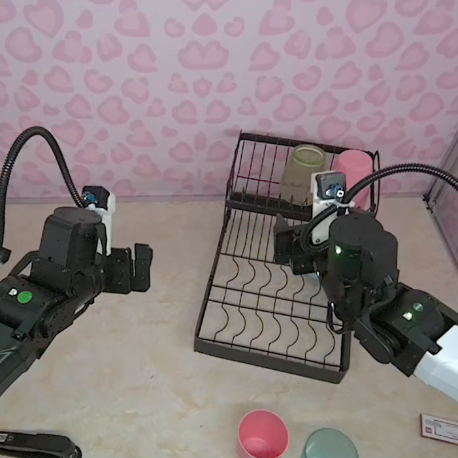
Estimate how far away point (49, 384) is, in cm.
92.6
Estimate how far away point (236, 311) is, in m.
1.000
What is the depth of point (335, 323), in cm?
98.6
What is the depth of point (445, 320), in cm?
51.5
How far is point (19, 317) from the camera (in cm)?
50.1
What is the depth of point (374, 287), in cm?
52.8
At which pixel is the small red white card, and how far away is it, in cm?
(428, 426), 85.9 cm
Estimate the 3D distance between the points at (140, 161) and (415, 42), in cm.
62.9
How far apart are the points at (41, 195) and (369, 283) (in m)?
0.927
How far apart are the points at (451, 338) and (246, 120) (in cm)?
71.0
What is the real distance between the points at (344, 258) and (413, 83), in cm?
68.5
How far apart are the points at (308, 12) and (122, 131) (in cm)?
45.5
